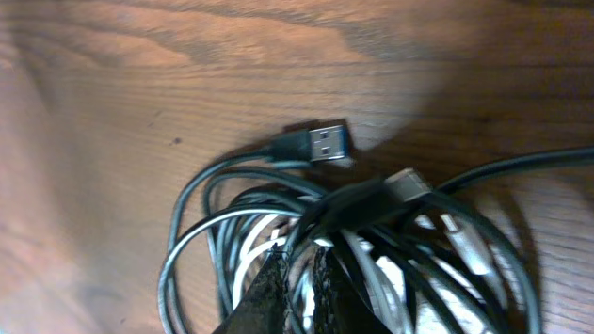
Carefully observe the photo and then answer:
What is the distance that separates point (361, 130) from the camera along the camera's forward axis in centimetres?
11.2

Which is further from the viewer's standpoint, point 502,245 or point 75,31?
point 75,31

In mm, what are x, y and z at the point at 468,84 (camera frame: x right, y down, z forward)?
(52, -25, 91)

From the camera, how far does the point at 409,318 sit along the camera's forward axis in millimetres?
107

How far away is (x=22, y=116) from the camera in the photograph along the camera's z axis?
0.923 feet

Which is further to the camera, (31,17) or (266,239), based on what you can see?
(31,17)

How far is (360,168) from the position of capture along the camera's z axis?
0.116m

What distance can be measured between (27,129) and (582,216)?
0.387 m

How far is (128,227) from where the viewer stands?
0.221 m

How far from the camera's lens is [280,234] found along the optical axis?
137mm

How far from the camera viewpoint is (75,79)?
21.4 cm

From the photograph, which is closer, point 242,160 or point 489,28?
point 489,28

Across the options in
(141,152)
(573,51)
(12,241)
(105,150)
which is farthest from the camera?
(12,241)

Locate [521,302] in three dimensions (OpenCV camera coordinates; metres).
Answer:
(0.071, 0.043, 0.096)

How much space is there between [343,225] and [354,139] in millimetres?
33

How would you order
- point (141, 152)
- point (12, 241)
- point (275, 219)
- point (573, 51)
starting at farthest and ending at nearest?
1. point (12, 241)
2. point (141, 152)
3. point (275, 219)
4. point (573, 51)

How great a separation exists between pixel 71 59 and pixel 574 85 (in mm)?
271

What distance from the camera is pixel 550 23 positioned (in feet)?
0.259

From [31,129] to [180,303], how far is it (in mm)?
219

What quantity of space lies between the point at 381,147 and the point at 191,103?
100 millimetres

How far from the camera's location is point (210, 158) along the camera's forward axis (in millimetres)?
158

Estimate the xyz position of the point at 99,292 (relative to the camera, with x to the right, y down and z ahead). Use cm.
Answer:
(-18.1, 11.5, 27.6)

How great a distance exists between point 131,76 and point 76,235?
0.601 feet
